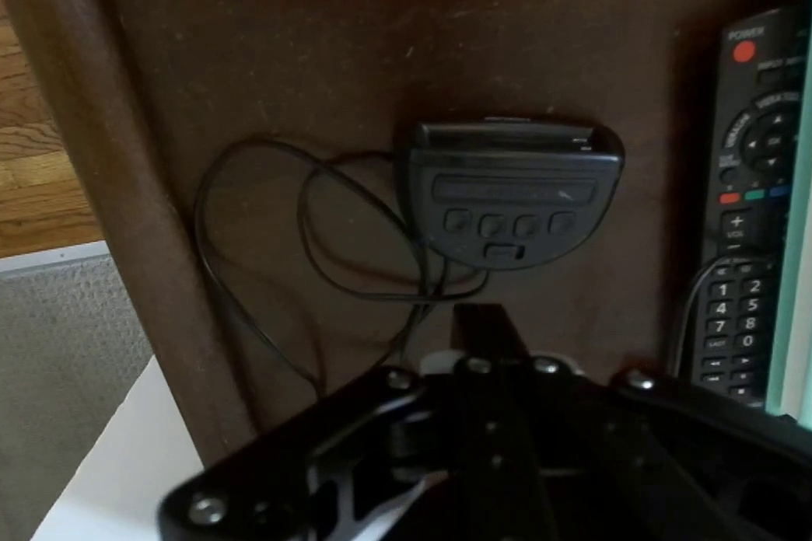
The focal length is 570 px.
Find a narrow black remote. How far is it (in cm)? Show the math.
Pixel: (762, 47)
Opposite edges: (706, 198), (788, 208)
Apparent size = sqrt((788 - 706)**2 + (208 - 198)**2) = 83 px
Actual size ~ 3.6 cm
Depth = focal length * actual size / apparent size = 570 * 3.6 / 83 = 24.7 cm
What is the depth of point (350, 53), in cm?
26.0
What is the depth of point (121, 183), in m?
0.268
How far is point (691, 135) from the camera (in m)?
0.274
